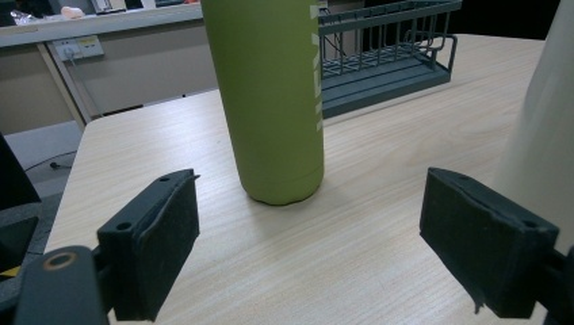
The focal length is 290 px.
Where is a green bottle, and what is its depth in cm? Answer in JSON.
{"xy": [261, 30], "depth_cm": 16.2}
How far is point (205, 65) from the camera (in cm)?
156.8
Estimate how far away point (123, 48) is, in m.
1.370
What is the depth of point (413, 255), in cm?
17.8
